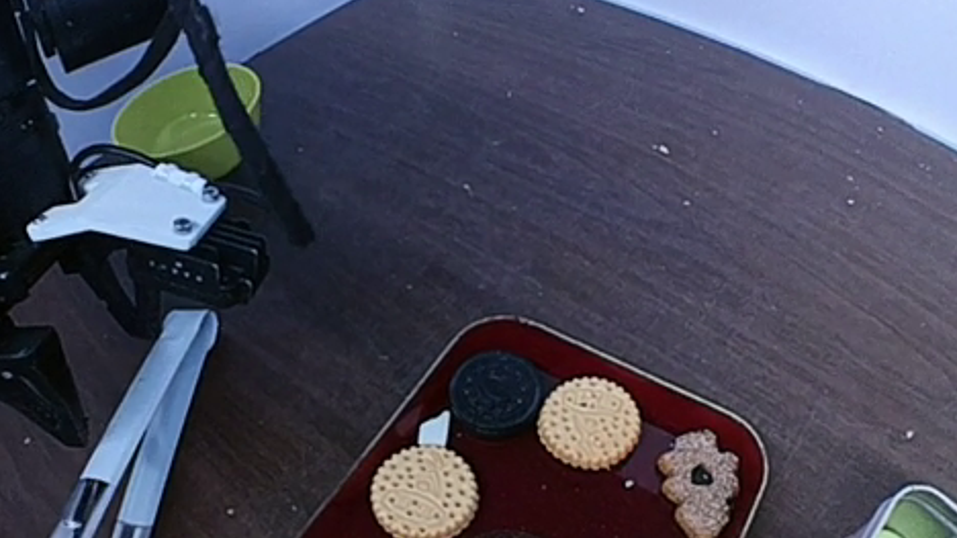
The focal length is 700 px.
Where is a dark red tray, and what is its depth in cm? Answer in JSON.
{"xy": [737, 436], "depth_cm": 30.2}
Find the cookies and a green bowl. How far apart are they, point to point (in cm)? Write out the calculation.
Cookies: pixel (424, 491), depth ~ 30.4 cm
Green bowl: pixel (187, 117), depth ~ 50.2 cm
Difference across the image ~ 29.3 cm
Depth difference = 50.2 - 30.4 = 19.8 cm
Distance = sqrt(difference across the image**2 + depth difference**2) = sqrt(29.3**2 + 19.8**2) = 35.4 cm
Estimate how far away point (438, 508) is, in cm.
29.8
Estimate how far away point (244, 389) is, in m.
0.365
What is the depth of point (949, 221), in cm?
39.4
